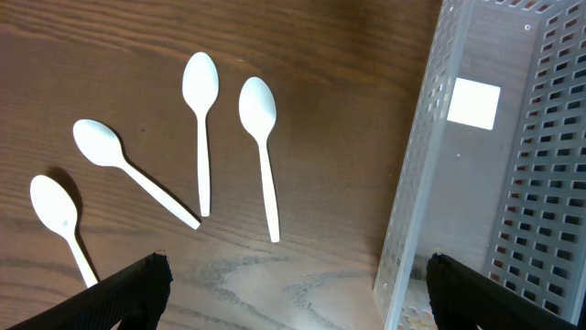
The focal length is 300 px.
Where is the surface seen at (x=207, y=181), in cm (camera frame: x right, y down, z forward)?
(-9.0, 1.7, 30.3)

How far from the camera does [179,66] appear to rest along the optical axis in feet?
1.01

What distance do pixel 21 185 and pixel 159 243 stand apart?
157mm

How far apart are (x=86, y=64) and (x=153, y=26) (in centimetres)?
8.1

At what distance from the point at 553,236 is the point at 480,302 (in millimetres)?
235

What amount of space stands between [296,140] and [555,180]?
0.745ft

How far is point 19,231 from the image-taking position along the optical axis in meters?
0.30

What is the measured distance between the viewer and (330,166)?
303mm

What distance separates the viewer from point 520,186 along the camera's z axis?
0.28m

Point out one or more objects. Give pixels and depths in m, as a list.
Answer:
- container (476, 183): 0.300 m

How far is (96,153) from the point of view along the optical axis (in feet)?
0.99

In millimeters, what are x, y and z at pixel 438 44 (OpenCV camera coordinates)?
(137, -116, 284)

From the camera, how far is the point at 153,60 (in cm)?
30.7

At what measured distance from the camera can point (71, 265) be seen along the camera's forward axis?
30.2cm

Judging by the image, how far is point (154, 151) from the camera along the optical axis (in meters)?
0.30
